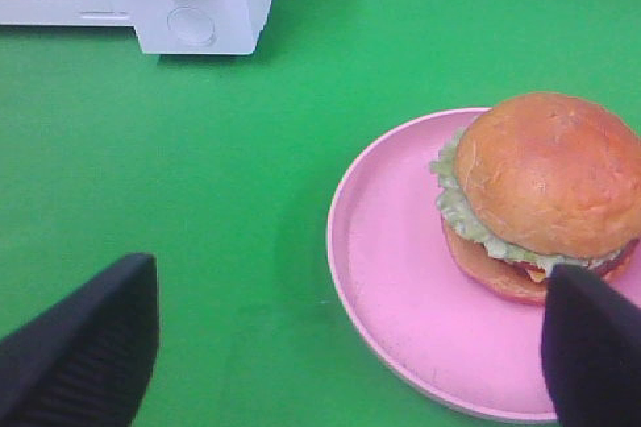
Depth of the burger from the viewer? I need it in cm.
The burger is at a depth of 30.7 cm.

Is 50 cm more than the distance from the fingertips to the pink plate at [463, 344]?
Yes

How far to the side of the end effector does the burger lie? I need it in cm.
In the left-right direction, the burger is displaced from the claw by 8.8 cm to the right.

